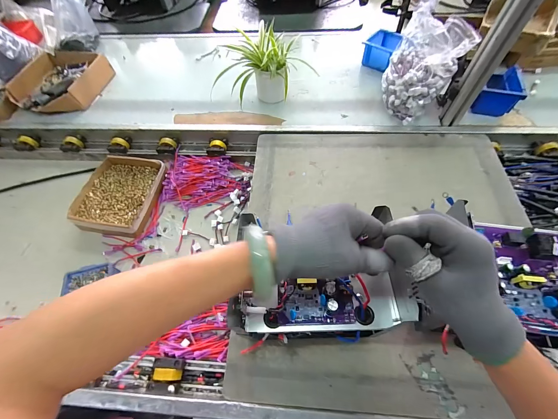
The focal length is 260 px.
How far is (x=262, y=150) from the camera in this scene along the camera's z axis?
2.217 feet

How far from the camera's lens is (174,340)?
20.13 inches

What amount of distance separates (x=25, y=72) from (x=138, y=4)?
0.62 m

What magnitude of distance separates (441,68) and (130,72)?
3.829 ft

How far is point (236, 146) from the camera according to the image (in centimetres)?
74.4

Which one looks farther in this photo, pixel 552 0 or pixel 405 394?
pixel 552 0

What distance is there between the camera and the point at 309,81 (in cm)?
81.4

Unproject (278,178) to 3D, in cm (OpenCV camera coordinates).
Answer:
(-0.1, -7.7, 63.2)

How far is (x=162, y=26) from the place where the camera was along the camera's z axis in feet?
3.51

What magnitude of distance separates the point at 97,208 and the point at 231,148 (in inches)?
15.04

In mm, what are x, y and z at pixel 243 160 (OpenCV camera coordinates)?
(-103, -141, 741)

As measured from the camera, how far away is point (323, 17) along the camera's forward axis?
102.4cm

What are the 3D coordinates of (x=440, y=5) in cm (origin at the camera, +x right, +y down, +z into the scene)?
(63.5, -80.5, 101.1)

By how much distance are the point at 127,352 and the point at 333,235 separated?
0.646 ft

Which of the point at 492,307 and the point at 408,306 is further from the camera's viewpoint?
the point at 408,306

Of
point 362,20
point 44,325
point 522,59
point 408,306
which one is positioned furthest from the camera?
point 362,20

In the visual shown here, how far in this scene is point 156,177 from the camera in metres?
0.69

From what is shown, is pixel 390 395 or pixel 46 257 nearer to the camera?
pixel 390 395

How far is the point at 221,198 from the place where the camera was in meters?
0.69

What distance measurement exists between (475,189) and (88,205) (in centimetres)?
94.2

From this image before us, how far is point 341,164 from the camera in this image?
63.4 cm

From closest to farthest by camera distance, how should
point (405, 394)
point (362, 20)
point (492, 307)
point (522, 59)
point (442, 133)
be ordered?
1. point (492, 307)
2. point (405, 394)
3. point (442, 133)
4. point (522, 59)
5. point (362, 20)

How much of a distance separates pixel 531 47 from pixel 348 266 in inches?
37.47
